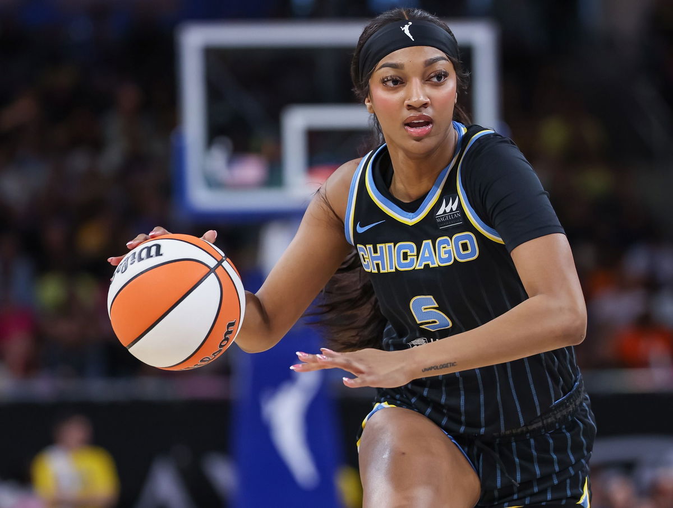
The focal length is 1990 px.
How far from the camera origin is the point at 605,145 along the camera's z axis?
26.1 m

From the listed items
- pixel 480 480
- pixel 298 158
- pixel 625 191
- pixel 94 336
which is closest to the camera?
pixel 480 480

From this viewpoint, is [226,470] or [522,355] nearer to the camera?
[522,355]

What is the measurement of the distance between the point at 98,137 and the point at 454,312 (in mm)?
18063

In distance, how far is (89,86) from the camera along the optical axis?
25.0 m

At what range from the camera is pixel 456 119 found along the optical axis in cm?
691

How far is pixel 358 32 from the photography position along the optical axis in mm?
16016

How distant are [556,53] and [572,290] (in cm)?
2321

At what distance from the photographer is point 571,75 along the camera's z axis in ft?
90.6

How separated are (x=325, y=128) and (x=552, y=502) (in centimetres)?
991

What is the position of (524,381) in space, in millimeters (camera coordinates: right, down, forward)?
(580, 393, 6148)

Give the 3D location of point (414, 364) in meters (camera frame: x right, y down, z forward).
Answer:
(0.20, 0.29, 5.16)

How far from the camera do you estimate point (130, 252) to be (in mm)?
6457

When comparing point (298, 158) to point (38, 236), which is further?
point (38, 236)

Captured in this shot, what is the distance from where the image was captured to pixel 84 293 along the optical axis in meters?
20.4

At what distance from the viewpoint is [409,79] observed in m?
5.90

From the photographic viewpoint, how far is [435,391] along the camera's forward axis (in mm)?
6312

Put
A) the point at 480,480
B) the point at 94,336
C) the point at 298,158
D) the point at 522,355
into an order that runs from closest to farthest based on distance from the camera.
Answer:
the point at 522,355, the point at 480,480, the point at 298,158, the point at 94,336

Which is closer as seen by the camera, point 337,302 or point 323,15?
point 337,302

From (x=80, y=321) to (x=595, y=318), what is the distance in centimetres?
530

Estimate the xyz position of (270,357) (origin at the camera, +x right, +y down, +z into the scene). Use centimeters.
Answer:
(-50, 78, 1505)

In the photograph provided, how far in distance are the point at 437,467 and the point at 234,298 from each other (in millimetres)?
910

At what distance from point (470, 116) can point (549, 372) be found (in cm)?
129
